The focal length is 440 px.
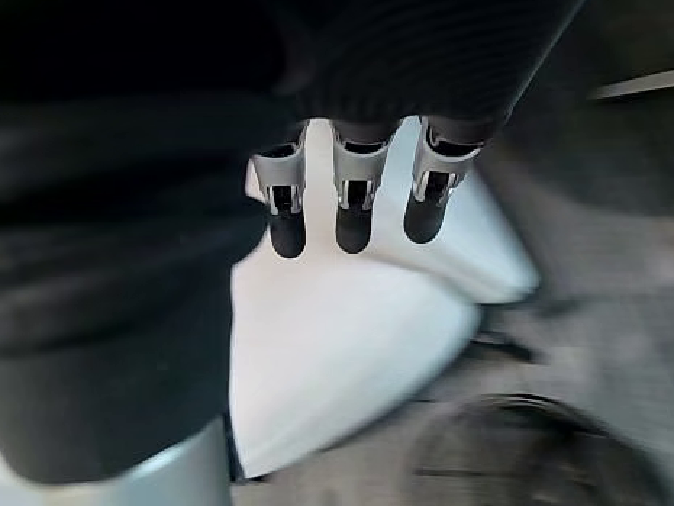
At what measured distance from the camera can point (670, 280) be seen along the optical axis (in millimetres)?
546

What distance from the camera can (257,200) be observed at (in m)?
0.06

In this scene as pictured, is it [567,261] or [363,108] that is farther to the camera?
[567,261]

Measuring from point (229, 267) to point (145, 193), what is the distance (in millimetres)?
17

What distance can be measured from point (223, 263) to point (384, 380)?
0.43 m

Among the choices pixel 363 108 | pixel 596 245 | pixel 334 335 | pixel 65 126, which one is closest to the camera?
pixel 65 126

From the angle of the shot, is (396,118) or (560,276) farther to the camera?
(560,276)

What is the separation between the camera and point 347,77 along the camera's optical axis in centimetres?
6.3

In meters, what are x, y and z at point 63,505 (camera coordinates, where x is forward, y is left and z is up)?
(0.063, 0.041, -0.038)

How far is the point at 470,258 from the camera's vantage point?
42.7cm

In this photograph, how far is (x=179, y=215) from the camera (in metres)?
0.06

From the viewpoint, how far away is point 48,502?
6.2 centimetres

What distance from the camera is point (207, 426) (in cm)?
7.1

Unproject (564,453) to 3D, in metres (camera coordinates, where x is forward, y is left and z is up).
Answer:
(0.546, -0.287, -0.253)

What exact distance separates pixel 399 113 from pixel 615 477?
1.968ft

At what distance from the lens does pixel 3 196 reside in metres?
0.04

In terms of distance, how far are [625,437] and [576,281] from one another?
0.685ft

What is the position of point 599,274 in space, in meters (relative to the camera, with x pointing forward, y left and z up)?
(0.609, -0.362, -0.031)

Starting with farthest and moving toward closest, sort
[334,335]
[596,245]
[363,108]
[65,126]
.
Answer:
1. [596,245]
2. [334,335]
3. [363,108]
4. [65,126]

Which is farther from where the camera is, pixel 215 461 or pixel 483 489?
pixel 483 489

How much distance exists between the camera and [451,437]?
689mm

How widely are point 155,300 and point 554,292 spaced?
0.69 meters
